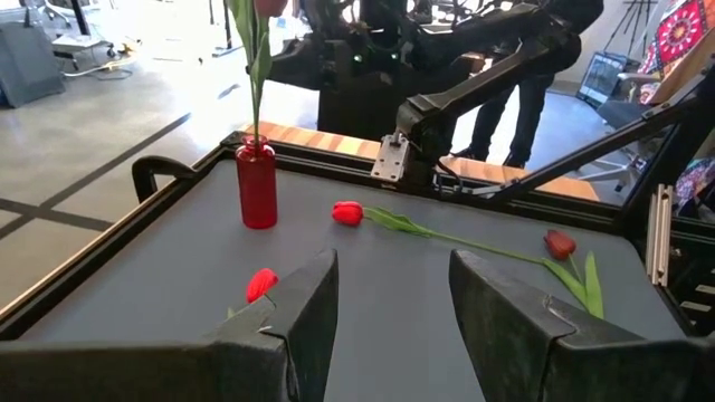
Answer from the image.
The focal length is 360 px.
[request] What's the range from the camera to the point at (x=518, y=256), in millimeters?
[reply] 536 millimeters
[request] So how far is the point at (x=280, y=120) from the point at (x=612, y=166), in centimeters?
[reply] 246.8 centimeters
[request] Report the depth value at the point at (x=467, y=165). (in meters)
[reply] 0.751 meters
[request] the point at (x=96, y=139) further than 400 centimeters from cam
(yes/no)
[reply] No
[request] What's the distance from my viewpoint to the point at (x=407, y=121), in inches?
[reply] 23.0 inches
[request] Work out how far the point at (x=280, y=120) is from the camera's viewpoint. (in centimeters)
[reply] 285.4 centimeters
